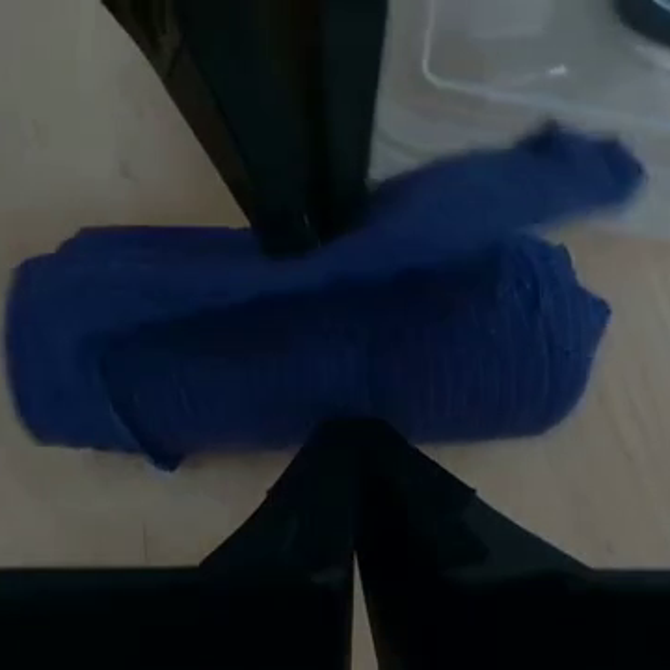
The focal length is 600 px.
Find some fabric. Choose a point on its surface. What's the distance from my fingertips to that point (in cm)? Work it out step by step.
Where the fingertips would meet: at (353, 440), depth ≈ 10.9 cm
Fabric: at (190, 345), depth ≈ 11.0 cm
Ahead = object depth - fingertip depth = 11.0 - 10.9 = 0.1 cm
Right of the fingertips ≈ -3.0 cm
Down from the fingertips ≈ -1.7 cm
Straight-line distance = sqrt(ahead^2 + right^2 + down^2) = sqrt(0.1^2 + (-3.0)^2 + (-1.7)^2) = 3.4 cm
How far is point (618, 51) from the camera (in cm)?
17.1
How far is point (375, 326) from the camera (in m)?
0.11
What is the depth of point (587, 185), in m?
0.10
